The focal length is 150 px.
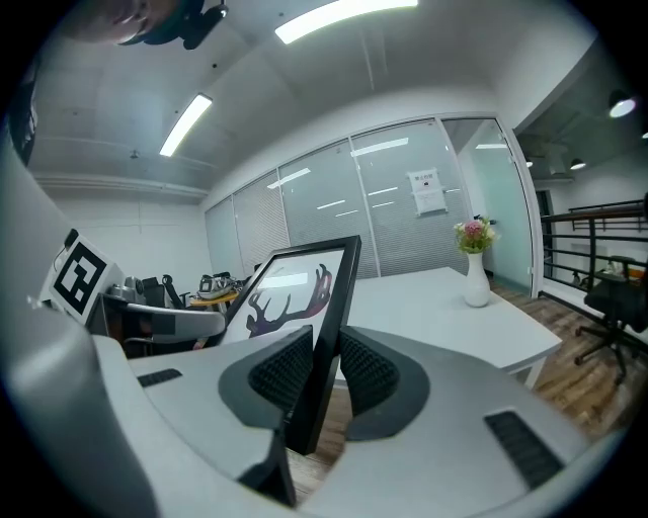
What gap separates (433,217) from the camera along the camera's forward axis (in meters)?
1.407

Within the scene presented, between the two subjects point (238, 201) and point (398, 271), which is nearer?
point (398, 271)

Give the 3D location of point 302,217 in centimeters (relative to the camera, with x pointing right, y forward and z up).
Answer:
(-32.9, 203.3, 51.1)

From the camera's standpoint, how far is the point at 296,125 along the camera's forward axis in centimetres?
193.2

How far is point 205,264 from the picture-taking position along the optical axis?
3072 millimetres

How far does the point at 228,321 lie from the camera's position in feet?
0.501

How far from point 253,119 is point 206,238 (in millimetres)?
2840

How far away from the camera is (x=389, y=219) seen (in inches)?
62.88

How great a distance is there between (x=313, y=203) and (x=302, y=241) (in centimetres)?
52.5

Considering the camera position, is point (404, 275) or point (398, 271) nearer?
point (404, 275)

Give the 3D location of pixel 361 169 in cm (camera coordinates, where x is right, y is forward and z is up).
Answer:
(42.1, 165.4, 100.9)

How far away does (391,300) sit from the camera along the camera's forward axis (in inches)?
28.30

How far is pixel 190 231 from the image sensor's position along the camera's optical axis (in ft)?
9.563

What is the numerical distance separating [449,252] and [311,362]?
1840 mm

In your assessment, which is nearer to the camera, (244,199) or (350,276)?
(350,276)

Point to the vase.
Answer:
(474, 274)

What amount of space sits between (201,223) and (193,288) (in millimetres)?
1605

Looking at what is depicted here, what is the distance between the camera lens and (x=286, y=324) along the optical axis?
4.90 inches
